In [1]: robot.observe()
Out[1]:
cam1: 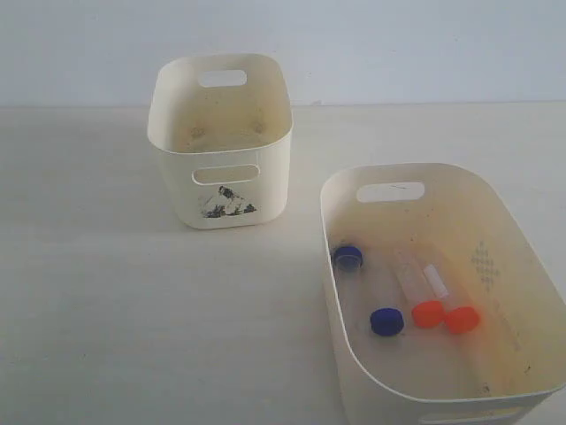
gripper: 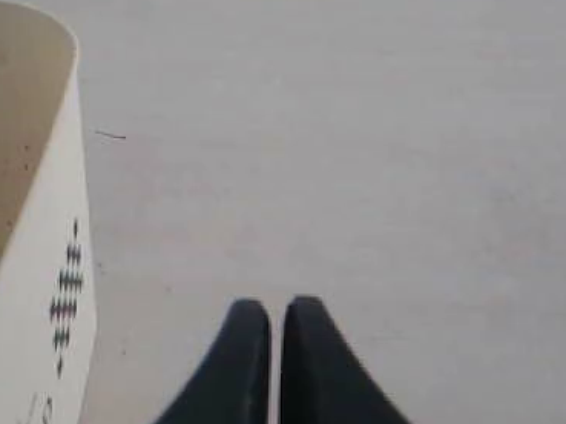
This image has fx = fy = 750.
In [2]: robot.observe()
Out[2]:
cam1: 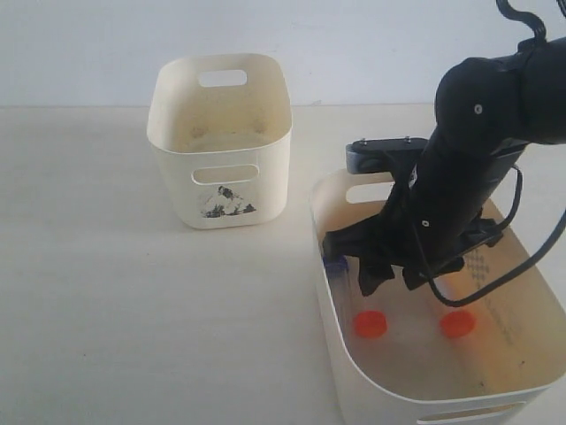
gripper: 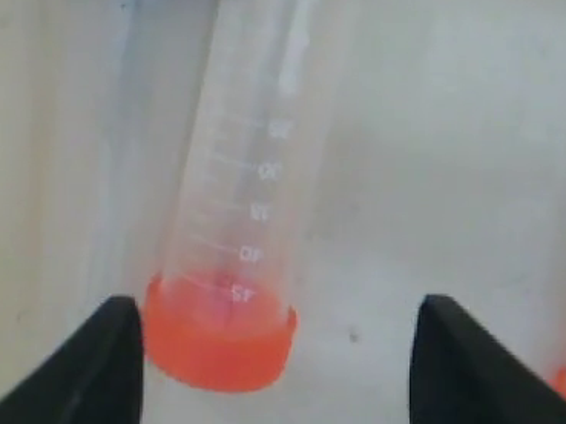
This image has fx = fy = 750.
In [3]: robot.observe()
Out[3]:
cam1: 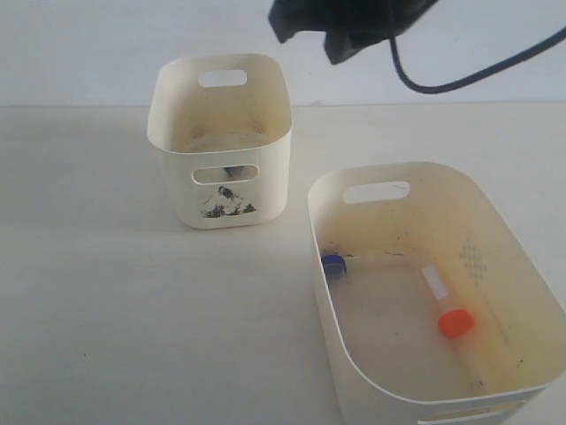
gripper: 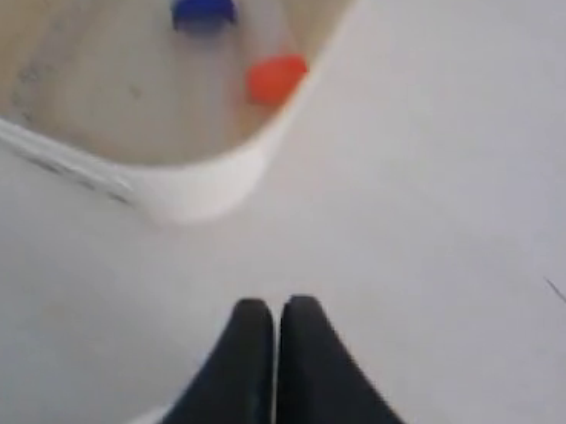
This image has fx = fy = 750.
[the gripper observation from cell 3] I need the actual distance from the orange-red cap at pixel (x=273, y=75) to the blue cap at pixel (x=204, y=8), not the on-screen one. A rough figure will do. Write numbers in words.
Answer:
sixty-four millimetres
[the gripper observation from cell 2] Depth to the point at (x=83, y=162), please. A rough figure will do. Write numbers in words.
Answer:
one hundred seventy-two millimetres
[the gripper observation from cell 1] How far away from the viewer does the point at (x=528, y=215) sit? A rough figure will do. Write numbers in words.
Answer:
four hundred twenty millimetres
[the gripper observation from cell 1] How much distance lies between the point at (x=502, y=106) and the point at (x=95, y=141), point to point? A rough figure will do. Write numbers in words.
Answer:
two hundred seventy millimetres
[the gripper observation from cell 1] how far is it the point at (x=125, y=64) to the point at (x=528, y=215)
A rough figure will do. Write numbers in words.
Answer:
two hundred ninety-eight millimetres
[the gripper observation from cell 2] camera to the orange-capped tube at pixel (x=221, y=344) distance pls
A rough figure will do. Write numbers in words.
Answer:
one hundred sixty millimetres
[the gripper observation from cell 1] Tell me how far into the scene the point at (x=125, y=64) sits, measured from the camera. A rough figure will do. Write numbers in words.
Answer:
five hundred forty-one millimetres
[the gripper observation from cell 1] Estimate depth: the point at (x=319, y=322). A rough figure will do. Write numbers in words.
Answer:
one hundred nine millimetres
